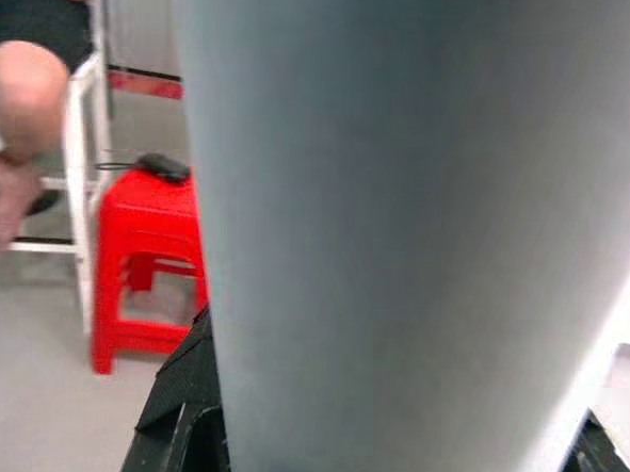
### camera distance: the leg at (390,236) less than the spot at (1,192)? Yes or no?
yes

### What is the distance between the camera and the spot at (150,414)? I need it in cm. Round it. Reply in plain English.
The spot at (150,414) is at a depth of 7 cm.

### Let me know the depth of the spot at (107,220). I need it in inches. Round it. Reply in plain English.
The camera sees the spot at (107,220) at a depth of 32 in.

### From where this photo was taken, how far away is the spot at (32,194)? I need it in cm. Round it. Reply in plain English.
Relative to the camera, the spot at (32,194) sits at a depth of 84 cm.

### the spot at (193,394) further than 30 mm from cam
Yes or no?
yes

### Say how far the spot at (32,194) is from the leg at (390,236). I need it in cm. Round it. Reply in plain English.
Going straight from the spot at (32,194) to the leg at (390,236) covers 99 cm.

